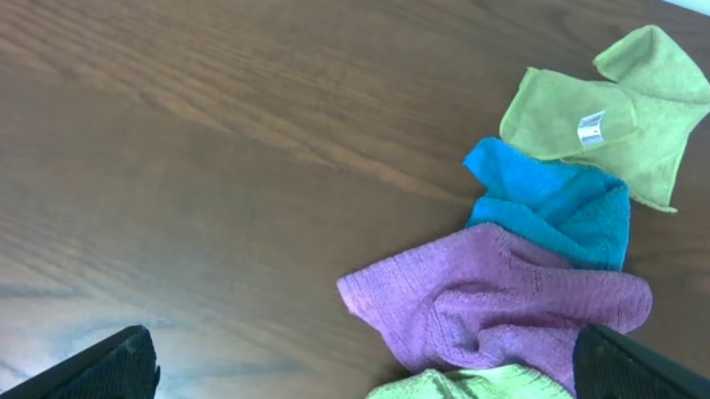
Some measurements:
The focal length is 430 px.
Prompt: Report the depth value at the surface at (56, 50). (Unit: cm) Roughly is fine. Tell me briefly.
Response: Roughly 43 centimetres from the viewpoint.

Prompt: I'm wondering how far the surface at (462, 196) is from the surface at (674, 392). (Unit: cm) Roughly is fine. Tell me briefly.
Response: Just about 37 centimetres.

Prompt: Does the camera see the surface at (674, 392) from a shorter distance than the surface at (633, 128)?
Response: yes

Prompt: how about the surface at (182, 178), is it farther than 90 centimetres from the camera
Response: no

